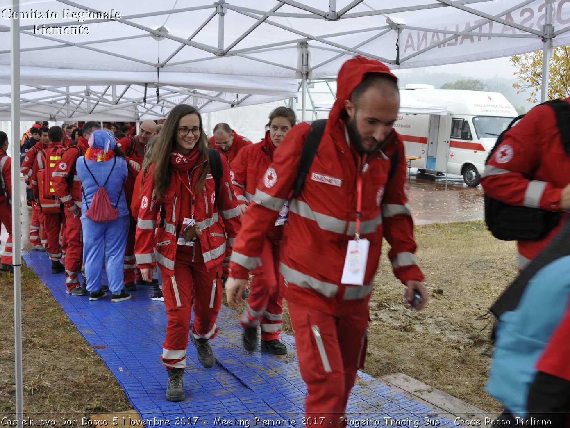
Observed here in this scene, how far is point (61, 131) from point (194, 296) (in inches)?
229

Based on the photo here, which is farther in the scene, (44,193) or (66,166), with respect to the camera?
(44,193)

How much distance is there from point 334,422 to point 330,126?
1383 millimetres

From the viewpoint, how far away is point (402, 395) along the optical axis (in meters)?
4.09

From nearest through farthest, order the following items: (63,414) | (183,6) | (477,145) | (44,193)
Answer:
(63,414) → (183,6) → (44,193) → (477,145)

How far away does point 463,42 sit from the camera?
22.5 feet

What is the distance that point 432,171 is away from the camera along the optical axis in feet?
79.5

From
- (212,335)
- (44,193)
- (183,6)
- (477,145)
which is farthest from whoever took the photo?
(477,145)

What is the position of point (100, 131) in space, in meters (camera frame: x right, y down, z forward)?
(-2.22, -0.99, 6.51)

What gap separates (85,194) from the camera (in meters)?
6.56

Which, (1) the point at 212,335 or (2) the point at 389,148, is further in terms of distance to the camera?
(1) the point at 212,335

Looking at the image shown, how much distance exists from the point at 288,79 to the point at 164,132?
17.9ft

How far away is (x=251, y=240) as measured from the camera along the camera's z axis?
2627 millimetres

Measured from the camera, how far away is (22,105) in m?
14.1

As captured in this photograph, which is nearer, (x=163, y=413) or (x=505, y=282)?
(x=163, y=413)

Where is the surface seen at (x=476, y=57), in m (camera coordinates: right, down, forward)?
(2.39, -1.95, 6.82)

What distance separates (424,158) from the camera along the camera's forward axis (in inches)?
921

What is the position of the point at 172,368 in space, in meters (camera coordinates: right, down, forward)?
(-0.83, 1.14, 4.03)

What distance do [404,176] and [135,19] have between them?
5.50m

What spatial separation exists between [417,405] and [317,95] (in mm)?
26388

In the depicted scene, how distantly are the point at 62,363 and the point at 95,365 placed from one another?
31 cm

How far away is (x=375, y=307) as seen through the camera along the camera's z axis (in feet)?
21.5

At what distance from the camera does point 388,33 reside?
754 cm
